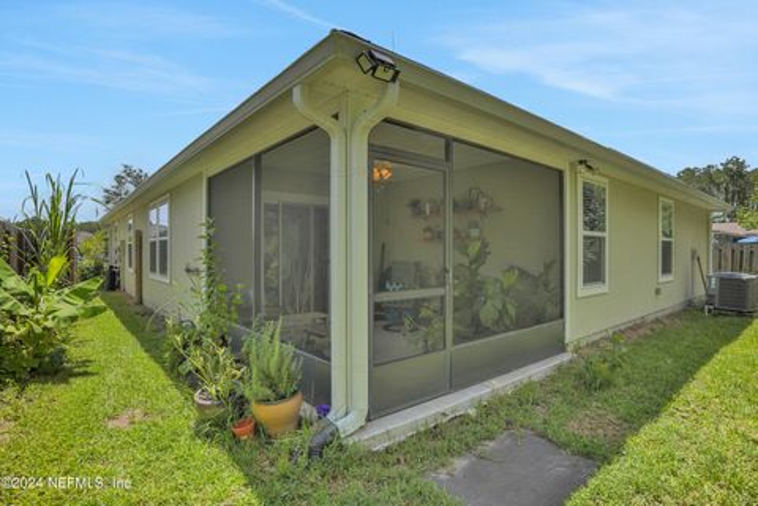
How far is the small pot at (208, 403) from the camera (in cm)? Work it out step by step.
Edges: (193, 393), (220, 414)
Physical size ≈ 26.9 cm
Apparent size = √((220 - 193)² + (414 - 393)²) = 34 px
Focal length ≈ 400 px
Depth = focal length × physical size / apparent size = 400 × 26.9 / 34 = 316.5 cm
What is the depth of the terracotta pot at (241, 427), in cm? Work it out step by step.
Edges: (231, 428), (255, 428)
Physical size ≈ 17.7 cm
Apparent size = 255 - 231 = 24 px
Depth = focal length × physical size / apparent size = 400 × 17.7 / 24 = 295.0 cm
